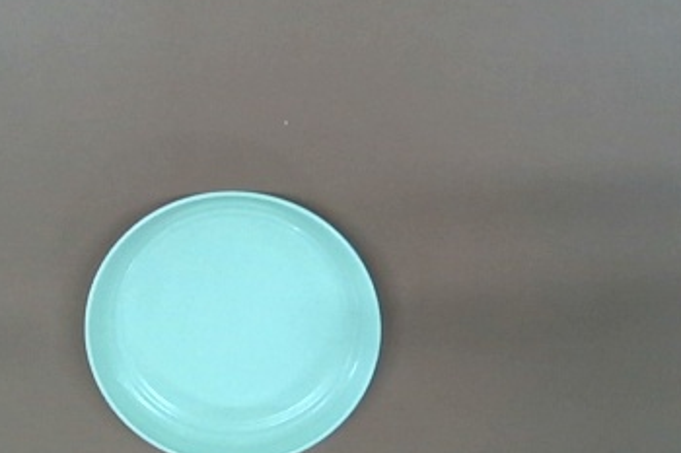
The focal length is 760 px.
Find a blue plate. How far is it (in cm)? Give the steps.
Location: (230, 310)
Edge pixels: (86, 329), (380, 329)
Size in the image = 380 - 86 = 294 px
Physical size ≈ 19.7 cm
Depth = focal length × physical size / size in the image = 760 × 19.7 / 294 = 50.9 cm
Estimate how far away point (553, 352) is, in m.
0.536
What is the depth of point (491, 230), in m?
0.513
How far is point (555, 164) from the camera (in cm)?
50.2
